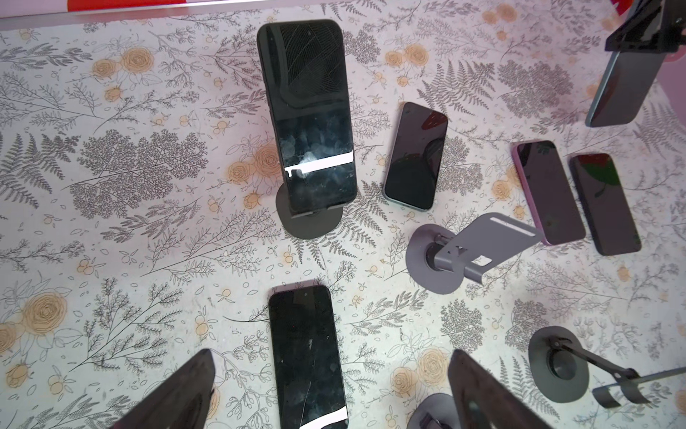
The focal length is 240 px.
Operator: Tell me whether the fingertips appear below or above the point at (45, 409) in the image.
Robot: above
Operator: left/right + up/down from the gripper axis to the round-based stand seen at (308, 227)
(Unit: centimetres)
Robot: left 3.2 centimetres; down 5.1 centimetres
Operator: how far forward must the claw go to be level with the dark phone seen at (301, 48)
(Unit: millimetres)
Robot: 168 millimetres
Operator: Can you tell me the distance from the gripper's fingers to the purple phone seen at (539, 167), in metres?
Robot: 0.405 metres
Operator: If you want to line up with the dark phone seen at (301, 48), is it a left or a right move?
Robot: left
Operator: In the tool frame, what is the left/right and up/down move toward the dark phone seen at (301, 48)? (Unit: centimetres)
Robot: left 2.7 centimetres; up 11.8 centimetres
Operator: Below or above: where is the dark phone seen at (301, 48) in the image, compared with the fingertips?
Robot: above
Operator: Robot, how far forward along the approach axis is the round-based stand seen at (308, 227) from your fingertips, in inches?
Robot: 7.8 inches
